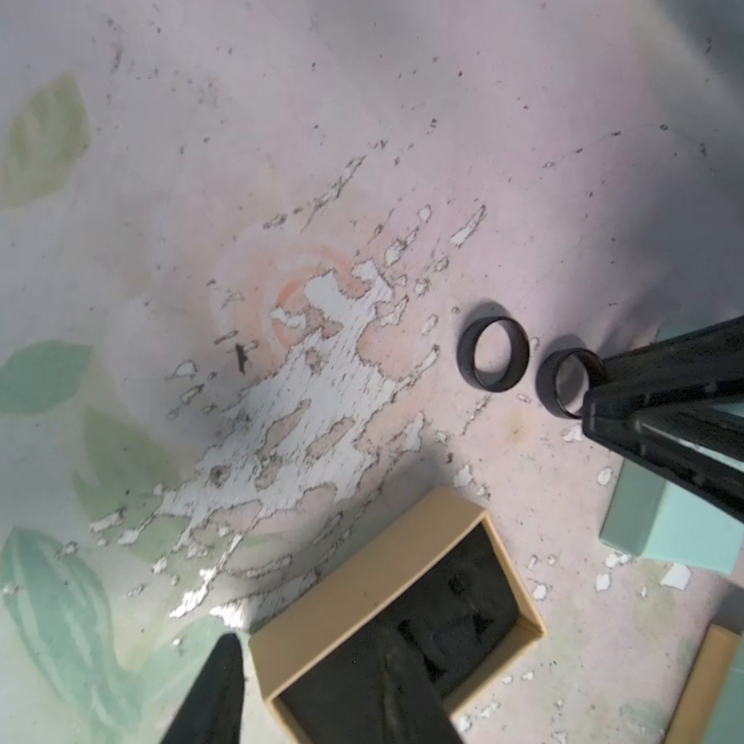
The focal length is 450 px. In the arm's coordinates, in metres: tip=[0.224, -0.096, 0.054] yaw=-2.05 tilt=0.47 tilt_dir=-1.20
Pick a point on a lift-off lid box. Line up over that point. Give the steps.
Lift-off lid box: pixel (383, 578)
Where the gripper would land: (263, 546)
Gap right in the picture: about 0.029 m
Gap up in the picture: about -0.004 m
Picture right, in the arm's axes = (cos(yaw), sin(yaw)) = (cos(-2.05), sin(-2.05)) = (-0.461, -0.887)
Picture up, in the arm's axes = (-sin(yaw), cos(yaw)) = (0.887, -0.461)
Move = gap right * picture right + gap up * picture up = 0.029 * (-0.461, -0.887) + (-0.004) * (0.887, -0.461) = (-0.017, -0.024) m
New position = tip + move = (0.224, -0.096) + (-0.017, -0.024) = (0.207, -0.120) m
Length of the move = sqrt((-0.017)^2 + (-0.024)^2) = 0.029 m
Lined up to begin with (within 0.02 m)? 0.029 >= 0.02, so no
